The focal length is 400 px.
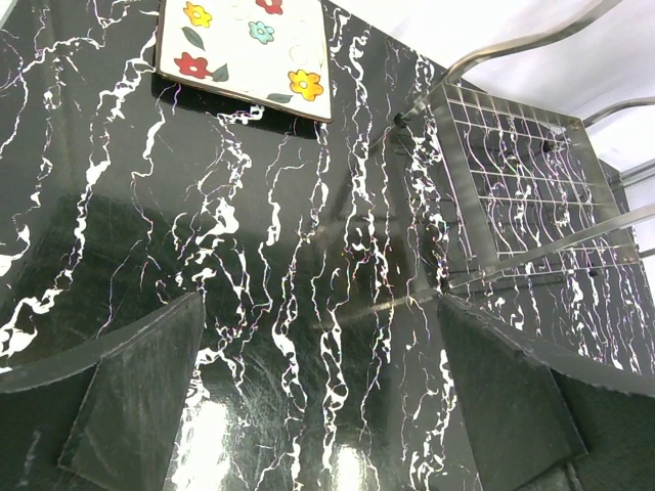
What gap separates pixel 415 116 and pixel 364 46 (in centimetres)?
14.1

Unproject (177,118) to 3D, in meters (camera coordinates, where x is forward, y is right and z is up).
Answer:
(0.424, -0.162, 0.140)

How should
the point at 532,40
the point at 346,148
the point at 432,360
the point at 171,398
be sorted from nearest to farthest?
the point at 171,398 < the point at 532,40 < the point at 432,360 < the point at 346,148

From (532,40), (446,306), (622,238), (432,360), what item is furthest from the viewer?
(622,238)

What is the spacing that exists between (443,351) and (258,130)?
13.84 inches

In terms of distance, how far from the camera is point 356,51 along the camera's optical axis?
0.605 metres

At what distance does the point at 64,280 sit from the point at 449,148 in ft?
1.540

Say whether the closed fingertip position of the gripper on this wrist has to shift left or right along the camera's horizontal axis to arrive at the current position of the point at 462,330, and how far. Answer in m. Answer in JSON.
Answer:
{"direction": "right", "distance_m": 0.043}

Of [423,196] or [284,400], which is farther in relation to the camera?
[423,196]

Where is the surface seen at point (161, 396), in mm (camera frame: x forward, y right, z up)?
(107, -45, -40)

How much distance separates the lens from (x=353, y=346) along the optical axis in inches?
17.24

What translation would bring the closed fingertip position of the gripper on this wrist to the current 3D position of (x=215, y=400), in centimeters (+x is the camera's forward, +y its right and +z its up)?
(20.4, -9.9, -11.5)

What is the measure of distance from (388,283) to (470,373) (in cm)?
37.3

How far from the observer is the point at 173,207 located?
391mm

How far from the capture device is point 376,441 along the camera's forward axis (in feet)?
1.359

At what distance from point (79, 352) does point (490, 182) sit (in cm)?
67.2

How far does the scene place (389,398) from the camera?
0.438m

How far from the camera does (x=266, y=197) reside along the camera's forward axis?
44.5cm

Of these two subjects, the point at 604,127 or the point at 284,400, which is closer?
the point at 284,400

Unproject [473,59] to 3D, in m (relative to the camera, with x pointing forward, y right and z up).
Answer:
(0.465, 0.170, 0.223)

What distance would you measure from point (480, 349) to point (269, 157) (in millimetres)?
396

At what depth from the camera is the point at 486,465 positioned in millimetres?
105

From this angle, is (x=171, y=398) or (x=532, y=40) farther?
(x=532, y=40)

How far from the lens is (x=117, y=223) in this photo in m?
0.360

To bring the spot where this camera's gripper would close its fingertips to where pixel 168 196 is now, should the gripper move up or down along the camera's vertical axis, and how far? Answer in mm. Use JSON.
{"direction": "up", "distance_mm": 71}

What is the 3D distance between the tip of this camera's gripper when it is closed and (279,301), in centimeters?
27.1

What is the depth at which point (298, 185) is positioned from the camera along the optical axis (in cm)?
47.2
